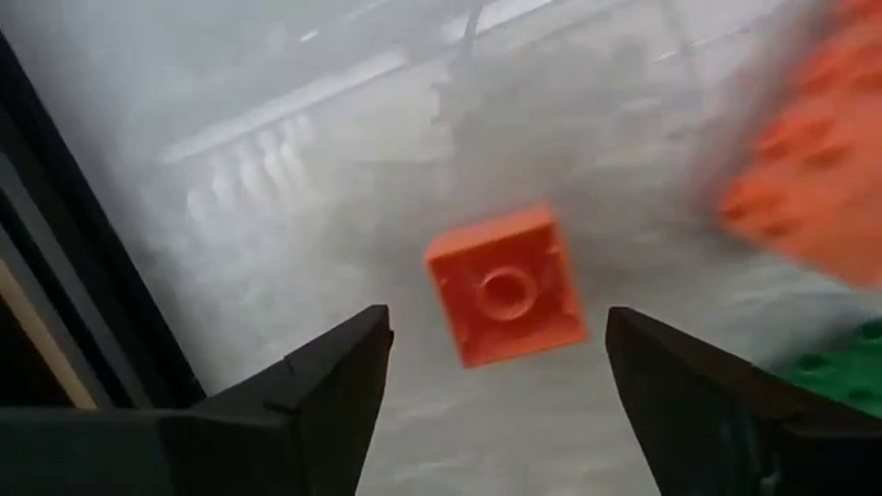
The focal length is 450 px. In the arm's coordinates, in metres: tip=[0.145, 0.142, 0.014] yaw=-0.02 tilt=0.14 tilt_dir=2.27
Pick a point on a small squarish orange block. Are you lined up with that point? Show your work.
Small squarish orange block: at (498, 266)
Going straight down, the gripper lands at: (486, 323)
Gap right in the image ≈ 0.003 m
Gap up in the image ≈ 0.016 m
Image right, in the arm's axes = (cos(yaw), sin(yaw)) = (cos(-0.02), sin(-0.02)) = (1.000, -0.020)
Image up, in the arm's axes = (-sin(yaw), cos(yaw)) = (0.020, 1.000)
Move = gap right * image right + gap up * image up = 0.003 * (1.000, -0.020) + 0.016 * (0.020, 1.000) = (0.003, 0.016) m
Goal = tip + move = (0.145, 0.142) + (0.003, 0.016) = (0.148, 0.158) m
Distance to move = sqrt(0.003^2 + 0.016^2) = 0.016 m
Lined up (within 0.02 m)? 0.016 < 0.02, so yes
